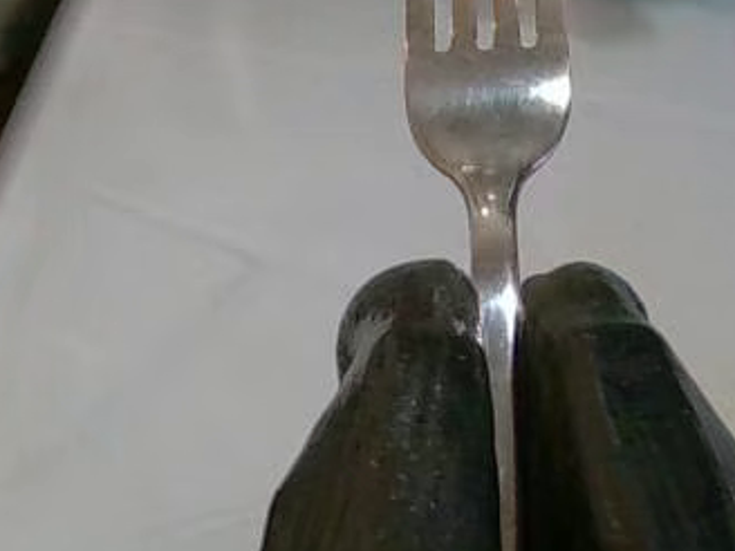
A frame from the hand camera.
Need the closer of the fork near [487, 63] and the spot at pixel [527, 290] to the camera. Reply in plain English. For the fork near [487, 63] versus the spot at pixel [527, 290], closer to the camera is the spot at pixel [527, 290].
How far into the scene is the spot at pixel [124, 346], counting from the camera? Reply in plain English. The distance between the lens and the spot at pixel [124, 346] is 24.1 cm.
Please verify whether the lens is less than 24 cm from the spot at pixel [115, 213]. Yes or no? No
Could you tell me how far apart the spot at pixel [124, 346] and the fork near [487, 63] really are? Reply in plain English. distance from the spot at pixel [124, 346] to the fork near [487, 63] is roughly 15.4 cm
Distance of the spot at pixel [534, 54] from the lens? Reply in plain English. The spot at pixel [534, 54] lies at roughly 11.7 cm from the camera.
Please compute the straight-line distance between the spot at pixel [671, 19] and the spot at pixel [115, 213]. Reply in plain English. As the crow flies, the spot at pixel [671, 19] to the spot at pixel [115, 213] is 21.5 cm.
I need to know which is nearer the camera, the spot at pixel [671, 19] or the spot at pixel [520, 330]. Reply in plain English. In the comparison between the spot at pixel [671, 19] and the spot at pixel [520, 330], the closer to the camera is the spot at pixel [520, 330].
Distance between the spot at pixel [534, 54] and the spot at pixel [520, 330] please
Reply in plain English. As the crow flies, the spot at pixel [534, 54] to the spot at pixel [520, 330] is 4.3 cm.
